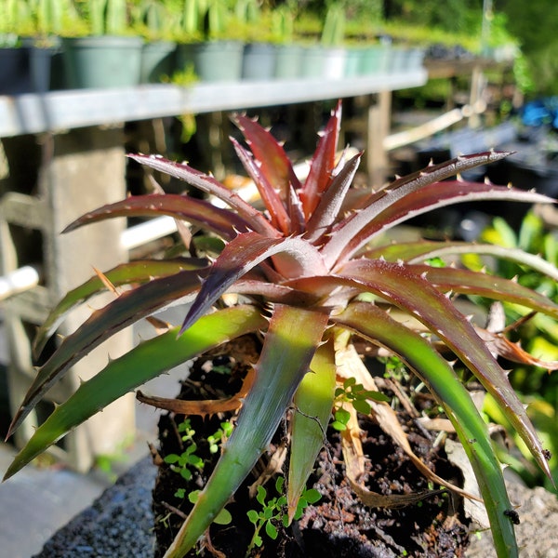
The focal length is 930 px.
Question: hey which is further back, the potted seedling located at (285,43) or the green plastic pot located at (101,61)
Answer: the potted seedling

